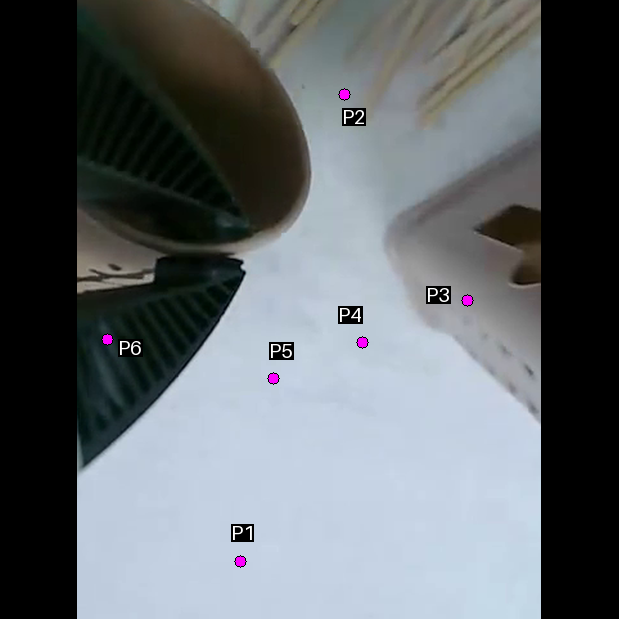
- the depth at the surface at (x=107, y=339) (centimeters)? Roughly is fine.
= 9
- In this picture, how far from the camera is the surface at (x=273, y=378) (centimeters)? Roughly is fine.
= 31
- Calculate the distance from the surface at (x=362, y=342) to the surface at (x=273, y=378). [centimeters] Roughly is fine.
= 5
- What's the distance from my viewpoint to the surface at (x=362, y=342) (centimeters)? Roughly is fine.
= 31
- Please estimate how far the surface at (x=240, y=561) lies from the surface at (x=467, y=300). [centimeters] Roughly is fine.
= 22
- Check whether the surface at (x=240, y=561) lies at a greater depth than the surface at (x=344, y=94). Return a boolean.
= True
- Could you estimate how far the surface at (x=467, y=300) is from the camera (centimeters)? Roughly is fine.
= 22
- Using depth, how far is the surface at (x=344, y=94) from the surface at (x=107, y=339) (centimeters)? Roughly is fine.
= 22
